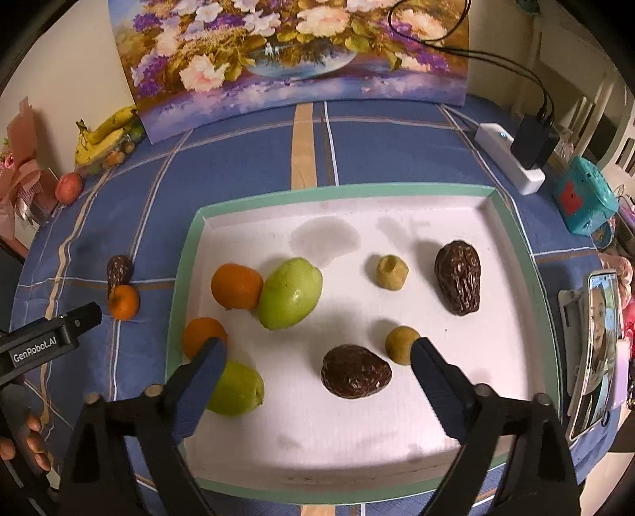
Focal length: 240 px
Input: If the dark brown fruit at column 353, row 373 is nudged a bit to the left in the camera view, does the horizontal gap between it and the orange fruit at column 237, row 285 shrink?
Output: yes
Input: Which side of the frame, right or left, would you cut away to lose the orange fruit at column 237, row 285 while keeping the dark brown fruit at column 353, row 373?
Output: left
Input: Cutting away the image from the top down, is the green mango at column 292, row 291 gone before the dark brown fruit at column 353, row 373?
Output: yes
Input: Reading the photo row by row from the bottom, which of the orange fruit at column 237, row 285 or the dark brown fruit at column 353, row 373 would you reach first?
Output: the dark brown fruit
